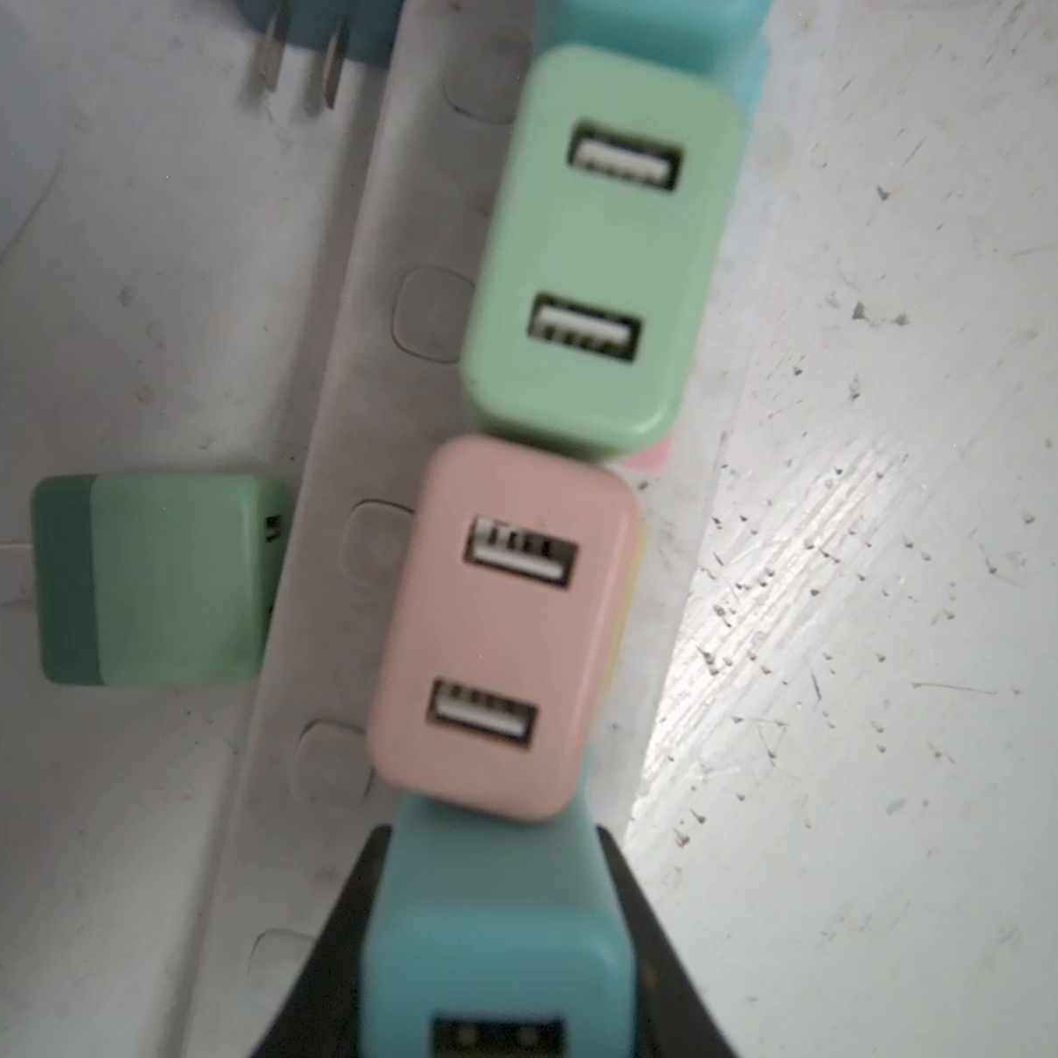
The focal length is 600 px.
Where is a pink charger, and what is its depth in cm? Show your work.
Pixel: (523, 545)
Endpoints: (462, 805), (546, 453)
Span in pixels = √((546 − 462)² + (805 − 453)²) = 362 px
Physical span ≈ 4.0 cm
Distance from the camera = focal length × physical span / span in pixels = 600 × 4.0 / 362 = 6.6 cm
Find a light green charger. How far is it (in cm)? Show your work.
Pixel: (629, 134)
Endpoints: (491, 229), (709, 282)
Span in pixels = √((709 − 491)² + (282 − 229)²) = 224 px
Physical span ≈ 2.5 cm
Distance from the camera = focal length × physical span / span in pixels = 600 × 2.5 / 224 = 6.7 cm
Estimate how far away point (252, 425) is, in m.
0.143
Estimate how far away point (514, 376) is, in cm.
6.6
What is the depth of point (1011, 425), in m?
0.140
